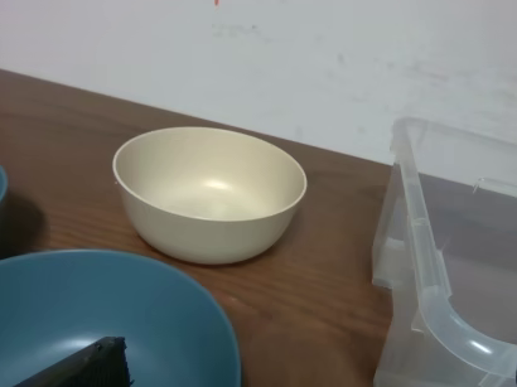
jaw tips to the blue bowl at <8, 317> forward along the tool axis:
5 inches.
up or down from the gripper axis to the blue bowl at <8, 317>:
Down.
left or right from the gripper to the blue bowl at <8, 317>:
Left.
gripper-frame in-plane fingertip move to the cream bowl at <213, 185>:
Left 4 inches, down 4 inches.
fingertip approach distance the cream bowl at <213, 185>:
13 inches.
